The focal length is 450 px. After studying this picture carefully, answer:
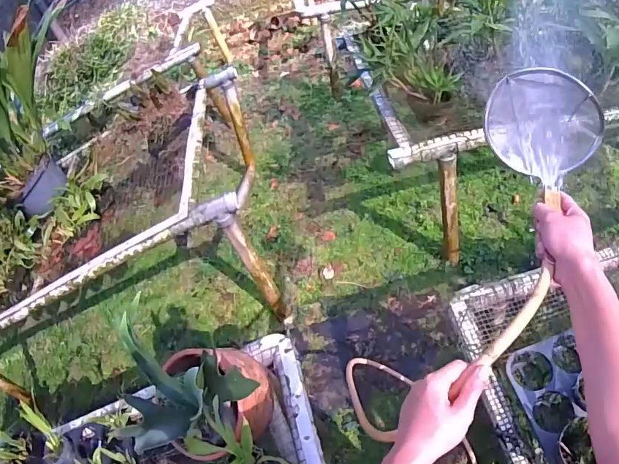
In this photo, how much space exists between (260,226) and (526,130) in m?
1.55

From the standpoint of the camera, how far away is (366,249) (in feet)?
6.17

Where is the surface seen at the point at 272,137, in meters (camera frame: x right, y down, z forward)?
(-0.221, -0.530, 2.508)

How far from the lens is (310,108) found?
2511 millimetres

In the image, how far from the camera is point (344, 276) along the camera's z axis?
181.7cm

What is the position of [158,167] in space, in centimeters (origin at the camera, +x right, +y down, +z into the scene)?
(-92.6, -41.1, 260.8)

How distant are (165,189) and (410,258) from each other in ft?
4.91

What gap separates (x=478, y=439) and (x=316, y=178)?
1412 mm

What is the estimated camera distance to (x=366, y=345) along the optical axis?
5.328 feet

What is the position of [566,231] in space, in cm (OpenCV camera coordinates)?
(29.8, -0.8, 46.9)

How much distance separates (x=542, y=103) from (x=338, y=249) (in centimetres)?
134.1

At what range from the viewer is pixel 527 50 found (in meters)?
1.30

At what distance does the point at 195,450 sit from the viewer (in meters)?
0.79

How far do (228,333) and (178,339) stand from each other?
0.28 meters

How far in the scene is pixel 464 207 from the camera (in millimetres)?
1907

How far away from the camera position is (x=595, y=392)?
37.1 centimetres

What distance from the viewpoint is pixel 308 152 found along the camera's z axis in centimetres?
233.4
